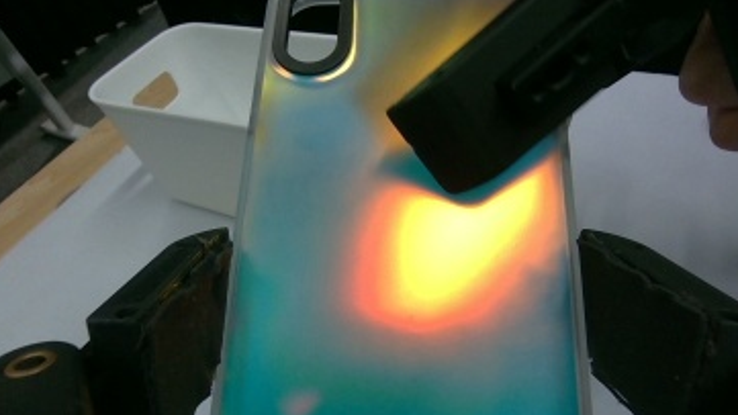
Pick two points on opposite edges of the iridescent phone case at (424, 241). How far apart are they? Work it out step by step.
Real size ≈ 6.4 cm
Opposite edges: (238, 241), (569, 241)
Size in the image = 569 − 238 = 331 px
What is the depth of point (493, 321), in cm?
7.9
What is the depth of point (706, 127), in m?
0.312
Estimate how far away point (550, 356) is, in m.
0.077
